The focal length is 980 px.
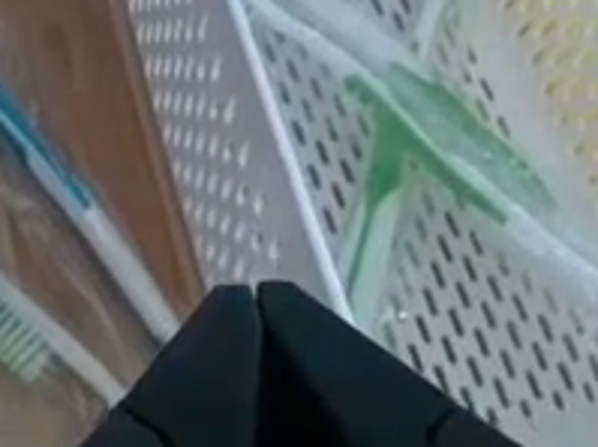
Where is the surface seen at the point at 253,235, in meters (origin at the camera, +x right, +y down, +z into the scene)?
(-0.010, 0.002, 0.209)

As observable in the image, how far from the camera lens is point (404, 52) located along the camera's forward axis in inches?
11.49

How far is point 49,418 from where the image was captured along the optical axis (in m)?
0.232

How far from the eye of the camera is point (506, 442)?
2.82 inches

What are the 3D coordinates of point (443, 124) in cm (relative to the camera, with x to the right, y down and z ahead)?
(3.8, -2.7, 27.1)

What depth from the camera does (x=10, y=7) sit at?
276 mm

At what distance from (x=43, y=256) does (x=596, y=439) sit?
15.5 cm

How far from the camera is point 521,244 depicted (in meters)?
0.248

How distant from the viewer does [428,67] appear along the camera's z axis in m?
0.317

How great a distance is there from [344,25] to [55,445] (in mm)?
149

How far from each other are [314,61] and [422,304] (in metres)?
0.077

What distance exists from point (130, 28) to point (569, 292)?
0.143 meters

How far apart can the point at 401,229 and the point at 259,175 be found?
8.7cm

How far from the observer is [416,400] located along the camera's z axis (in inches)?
3.06

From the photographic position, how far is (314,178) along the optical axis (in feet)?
0.929

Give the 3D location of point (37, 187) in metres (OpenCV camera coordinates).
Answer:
(-0.070, -0.010, 0.255)

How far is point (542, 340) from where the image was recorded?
0.288m
